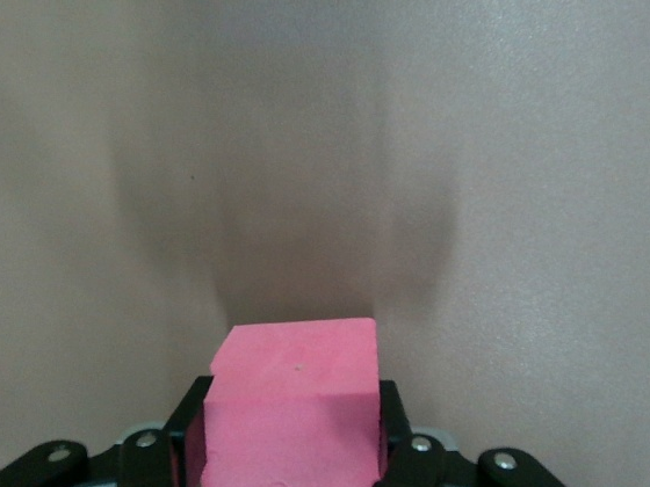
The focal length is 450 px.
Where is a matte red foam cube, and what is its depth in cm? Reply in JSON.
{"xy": [291, 421], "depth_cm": 13.4}
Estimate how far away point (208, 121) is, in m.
0.194
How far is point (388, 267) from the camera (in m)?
0.189
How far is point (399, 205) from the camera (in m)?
0.184
